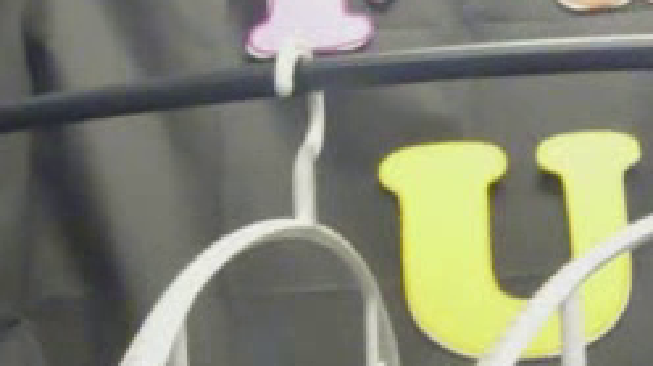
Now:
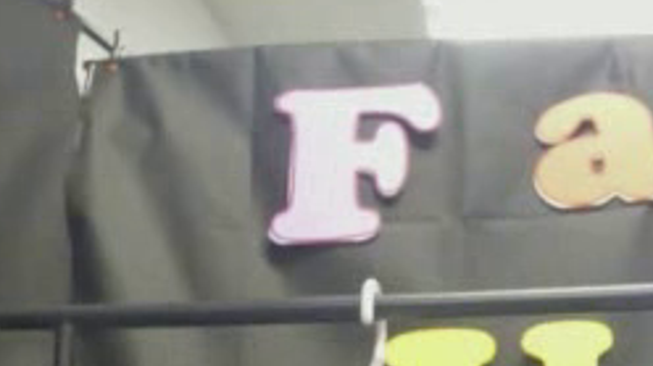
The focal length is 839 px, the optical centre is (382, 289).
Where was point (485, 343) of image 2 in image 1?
[495, 158]
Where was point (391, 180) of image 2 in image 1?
out of view
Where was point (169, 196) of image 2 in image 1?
[137, 18]
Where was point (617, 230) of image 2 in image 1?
[641, 35]
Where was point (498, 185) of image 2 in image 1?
out of view
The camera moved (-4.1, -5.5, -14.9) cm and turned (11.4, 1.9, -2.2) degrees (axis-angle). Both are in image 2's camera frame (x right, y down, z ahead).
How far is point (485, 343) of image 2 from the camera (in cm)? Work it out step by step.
Same point in image 1: (495, 158)
Lens distortion: too large to triangulate
Estimated depth ~ 118.6 cm
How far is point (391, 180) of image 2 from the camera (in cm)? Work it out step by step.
Same point in image 1: out of view, so can't triangulate
Estimated depth ~ 133.4 cm
